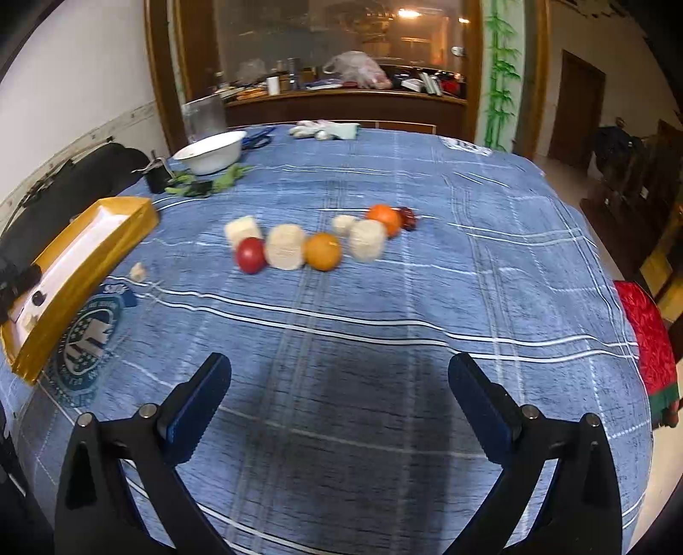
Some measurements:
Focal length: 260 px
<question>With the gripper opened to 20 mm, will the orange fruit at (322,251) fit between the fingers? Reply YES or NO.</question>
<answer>NO</answer>
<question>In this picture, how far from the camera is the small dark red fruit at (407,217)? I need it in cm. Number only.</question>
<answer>25.7</answer>
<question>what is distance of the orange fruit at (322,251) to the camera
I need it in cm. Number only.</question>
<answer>21.3</answer>
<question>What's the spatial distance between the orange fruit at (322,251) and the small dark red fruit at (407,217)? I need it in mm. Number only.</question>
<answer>102</answer>
